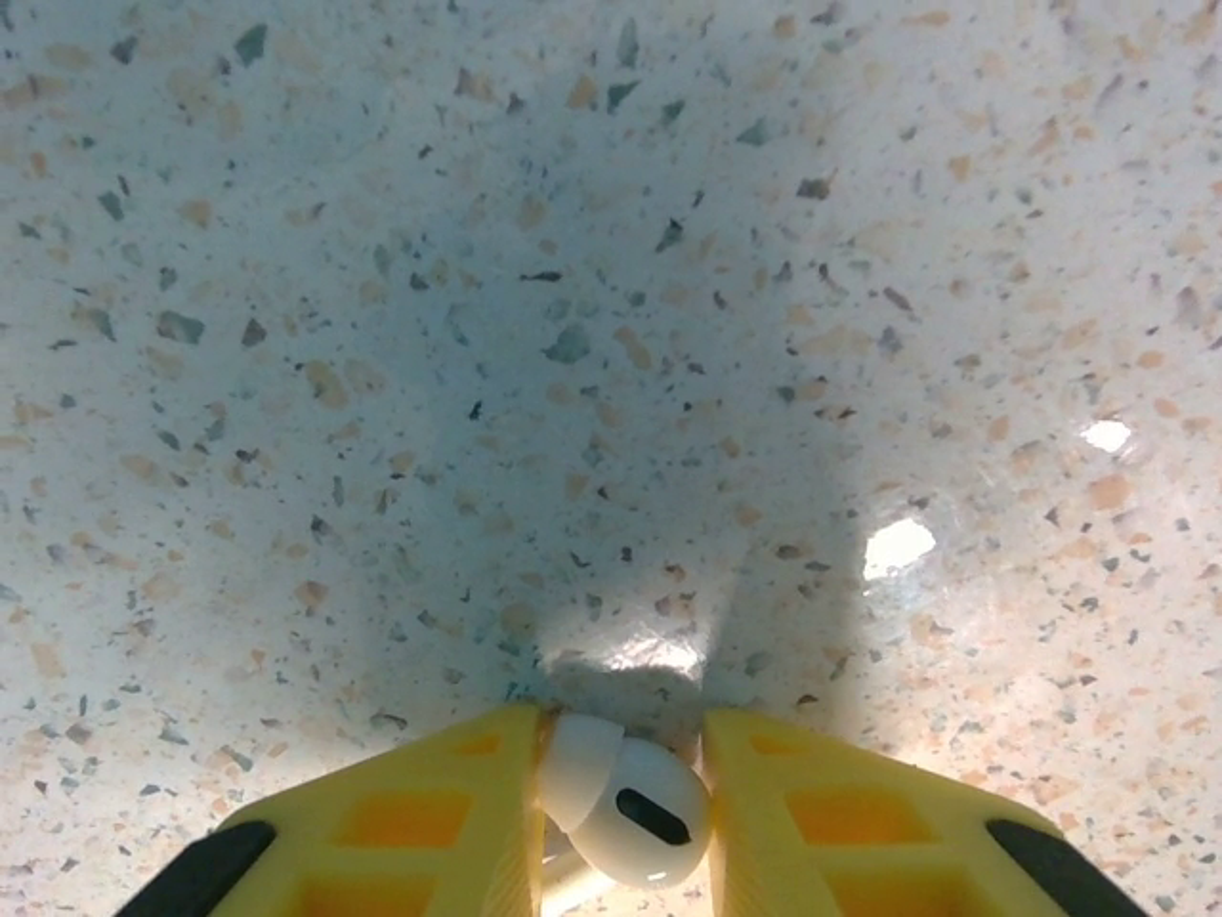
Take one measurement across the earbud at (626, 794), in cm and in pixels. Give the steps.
Actual span ≈ 1.5 cm
Edges: (591, 864), (652, 743)
Span in the image = √((652 - 591)² + (864 - 743)²) = 136 px
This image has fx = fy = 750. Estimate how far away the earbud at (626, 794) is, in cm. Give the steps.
Depth = focal length × actual span / span in the image = 750 × 1.5 / 136 = 8.3 cm
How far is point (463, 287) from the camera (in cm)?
7.4
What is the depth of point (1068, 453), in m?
0.077
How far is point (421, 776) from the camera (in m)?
0.072
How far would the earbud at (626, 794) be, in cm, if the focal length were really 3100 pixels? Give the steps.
Depth = focal length × actual span / span in the image = 3100 × 1.5 / 136 = 34.2 cm
